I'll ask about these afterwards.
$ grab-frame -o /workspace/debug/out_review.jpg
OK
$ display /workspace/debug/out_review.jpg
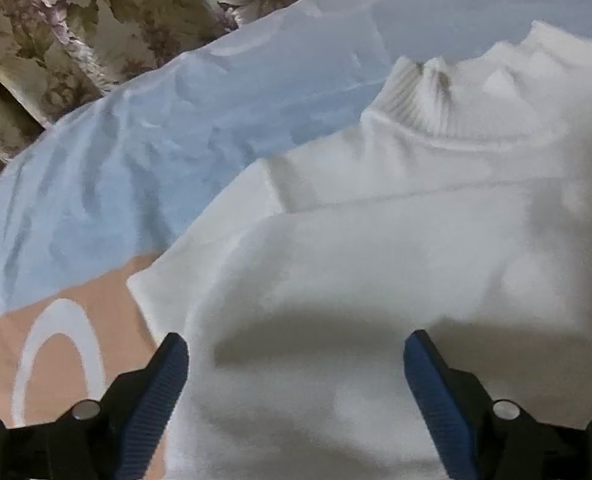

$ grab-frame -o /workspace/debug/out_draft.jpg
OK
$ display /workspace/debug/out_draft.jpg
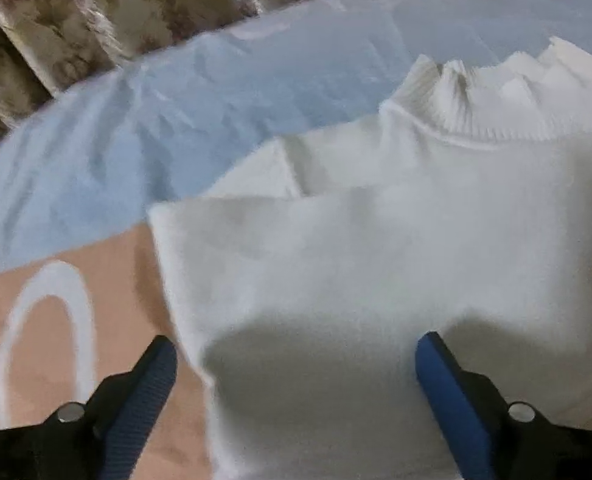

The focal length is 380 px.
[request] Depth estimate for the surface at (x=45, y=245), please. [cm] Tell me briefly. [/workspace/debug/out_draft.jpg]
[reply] Roughly 22.5 centimeters.
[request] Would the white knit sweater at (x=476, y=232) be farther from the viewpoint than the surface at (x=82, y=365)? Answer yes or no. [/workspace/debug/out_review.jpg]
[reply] no
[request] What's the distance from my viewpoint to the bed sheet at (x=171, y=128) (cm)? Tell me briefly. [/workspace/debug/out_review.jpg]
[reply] That's 26.9 centimeters.
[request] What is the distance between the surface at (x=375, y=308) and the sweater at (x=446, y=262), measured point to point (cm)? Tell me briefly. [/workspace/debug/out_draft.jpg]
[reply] My estimate is 3.5 centimeters.
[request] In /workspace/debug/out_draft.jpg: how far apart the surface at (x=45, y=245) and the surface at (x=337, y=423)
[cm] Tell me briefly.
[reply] Around 23.1 centimeters.
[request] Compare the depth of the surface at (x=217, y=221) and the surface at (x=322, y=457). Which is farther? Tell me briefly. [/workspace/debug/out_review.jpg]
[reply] The farther one is the surface at (x=217, y=221).
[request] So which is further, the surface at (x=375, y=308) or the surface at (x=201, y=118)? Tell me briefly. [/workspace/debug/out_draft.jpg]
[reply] The surface at (x=201, y=118), it's more distant.
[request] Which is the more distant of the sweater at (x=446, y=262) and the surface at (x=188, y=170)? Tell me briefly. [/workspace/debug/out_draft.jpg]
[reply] Probably the surface at (x=188, y=170).
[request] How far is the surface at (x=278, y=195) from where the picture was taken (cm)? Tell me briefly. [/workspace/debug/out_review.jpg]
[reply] Roughly 18.8 centimeters from the viewpoint.
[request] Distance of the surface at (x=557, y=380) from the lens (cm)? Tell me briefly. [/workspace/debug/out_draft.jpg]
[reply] Around 10.5 centimeters.
